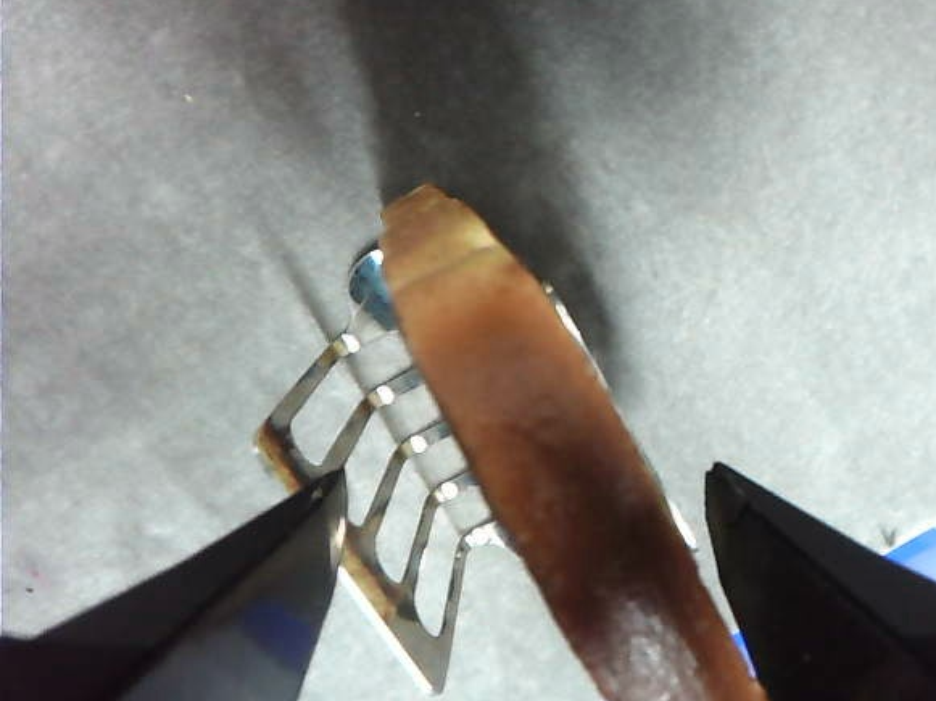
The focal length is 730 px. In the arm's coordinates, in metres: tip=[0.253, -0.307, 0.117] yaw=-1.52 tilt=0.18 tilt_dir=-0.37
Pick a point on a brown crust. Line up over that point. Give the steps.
Brown crust: at (532, 489)
Going straight down, the gripper lands at: (533, 518)
Offset right in the picture ≈ 0.000 m
Offset up in the picture ≈ 0.011 m
Picture right, in the arm's axes = (cos(yaw), sin(yaw)) = (cos(-1.52), sin(-1.52)) = (0.051, -0.999)
Picture up, in the arm's axes = (-sin(yaw), cos(yaw)) = (0.999, 0.051)
Move = offset right * picture right + offset up * picture up = 0.000 * (0.051, -0.999) + 0.011 * (0.999, 0.051) = (0.011, 0.001) m
Target = tip + move = (0.253, -0.307) + (0.011, 0.001) = (0.264, -0.306) m
Length of the move = sqrt(0.011^2 + 0.001^2) = 0.011 m
Lined up already (within 0.02 m)? 0.011 < 0.02, so yes
